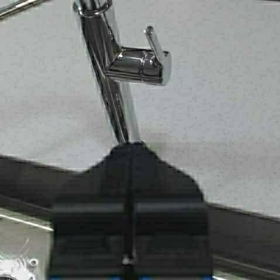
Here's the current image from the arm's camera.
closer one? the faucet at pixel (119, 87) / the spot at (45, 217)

the faucet at pixel (119, 87)

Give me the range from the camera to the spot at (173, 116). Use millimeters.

It's 571 millimeters away.

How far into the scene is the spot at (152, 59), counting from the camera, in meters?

Maybe 0.374 meters.

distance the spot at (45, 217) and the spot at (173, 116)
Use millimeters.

Approximately 300 millimeters.

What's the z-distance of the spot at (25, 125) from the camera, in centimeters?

The camera is 60.0 centimeters from the spot at (25, 125).

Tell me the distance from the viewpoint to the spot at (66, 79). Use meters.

I'd estimate 0.648 meters.

